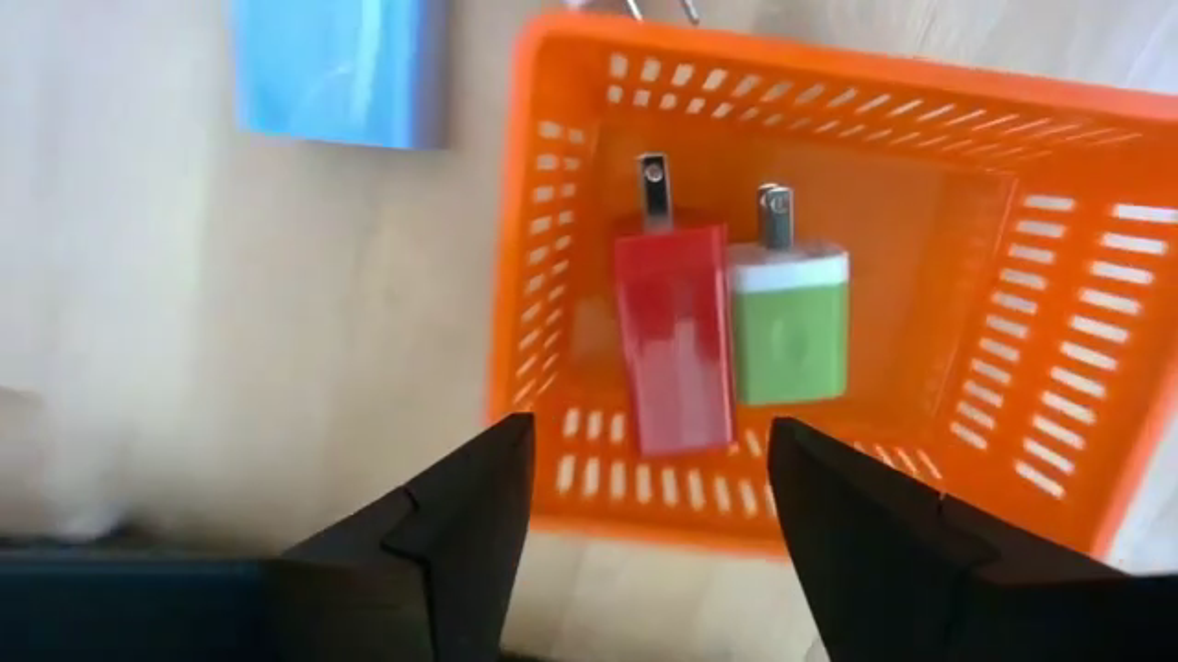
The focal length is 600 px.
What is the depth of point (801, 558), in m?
0.091
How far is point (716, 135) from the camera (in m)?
0.169
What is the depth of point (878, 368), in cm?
18.9
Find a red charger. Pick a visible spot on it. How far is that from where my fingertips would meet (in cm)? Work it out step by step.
Where the fingertips would meet: at (649, 441), depth ≈ 11.0 cm
Red charger: at (670, 335), depth ≈ 14.1 cm
Ahead = object depth - fingertip depth = 14.1 - 11.0 = 3.1 cm
Right of the fingertips ≈ 0.8 cm
Down from the fingertips ≈ -1.9 cm
Total distance = √(ahead² + right² + down²) = √(3.1² + 0.8² + (-1.9)²) = 3.7 cm
